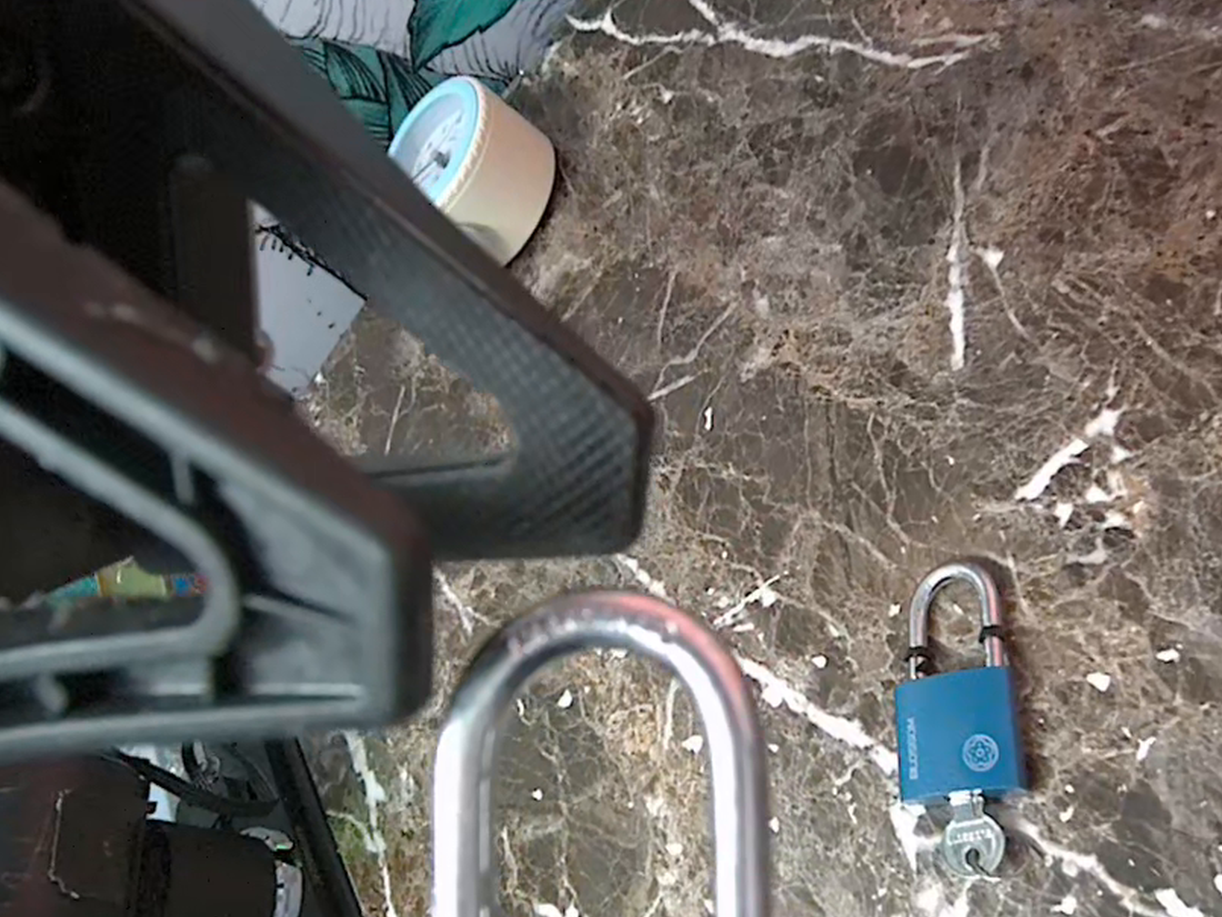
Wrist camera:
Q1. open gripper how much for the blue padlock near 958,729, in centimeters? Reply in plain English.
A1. For the blue padlock near 958,729, the width is 3.5 cm.

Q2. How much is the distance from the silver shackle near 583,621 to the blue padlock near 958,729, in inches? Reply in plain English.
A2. The estimated distance from the blue padlock near 958,729 to the silver shackle near 583,621 is 9.3 in.

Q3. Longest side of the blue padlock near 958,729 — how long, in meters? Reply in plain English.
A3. A ruler laid along the blue padlock near 958,729 would read about 0.073 m.

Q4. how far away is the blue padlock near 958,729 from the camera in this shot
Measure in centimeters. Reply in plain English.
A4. The blue padlock near 958,729 has a depth from the camera of 30.2 cm.

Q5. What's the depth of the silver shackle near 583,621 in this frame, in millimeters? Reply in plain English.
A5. The depth of the silver shackle near 583,621 is 85 mm.

